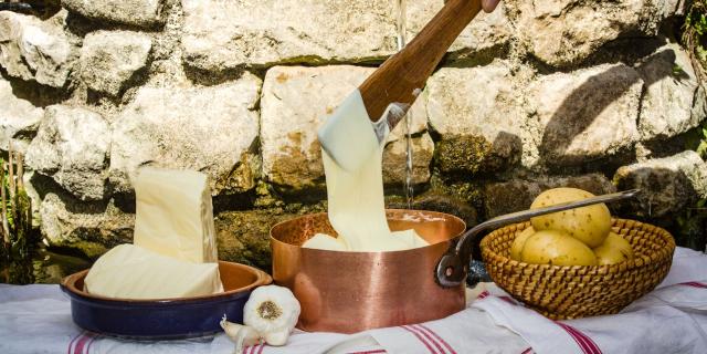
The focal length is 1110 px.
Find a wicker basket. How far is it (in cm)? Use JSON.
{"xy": [580, 279], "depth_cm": 117.0}
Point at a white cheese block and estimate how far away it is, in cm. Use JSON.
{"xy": [149, 276], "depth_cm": 114.9}
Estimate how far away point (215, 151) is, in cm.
142.4
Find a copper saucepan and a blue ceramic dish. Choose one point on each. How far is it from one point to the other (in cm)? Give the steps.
Copper saucepan: pixel (387, 272), depth ≈ 115.3 cm
Blue ceramic dish: pixel (165, 310), depth ≈ 112.1 cm
Offset in the image plane ≈ 22.7 cm
Depth offset = 115.3 − 112.1 = 3.2 cm
Straight-line distance = √(offset in the image plane² + depth offset²) = √(22.7² + 3.2²) = 22.9 cm
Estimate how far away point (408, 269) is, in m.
1.162
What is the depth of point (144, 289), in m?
1.140
